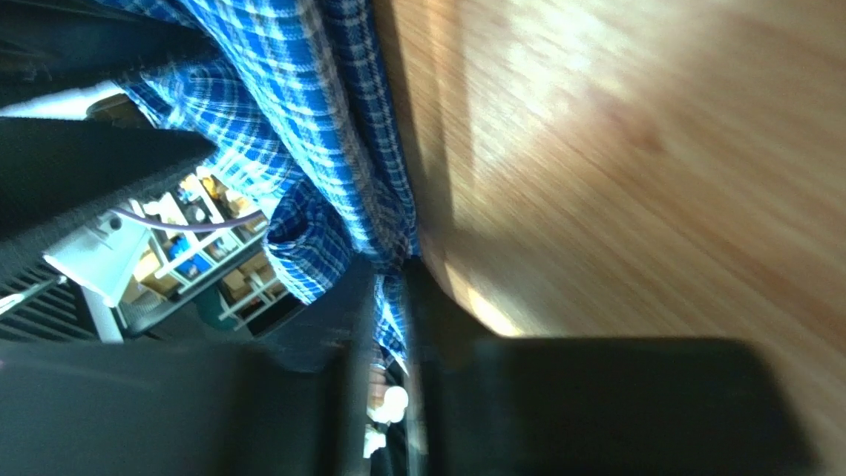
### Tell me how far into the scene the shirt near (x=289, y=42) sits, measured from the camera.
Around 3.2 in.

### State whether the shirt near (x=289, y=42) appears left or right of the gripper.
Left.

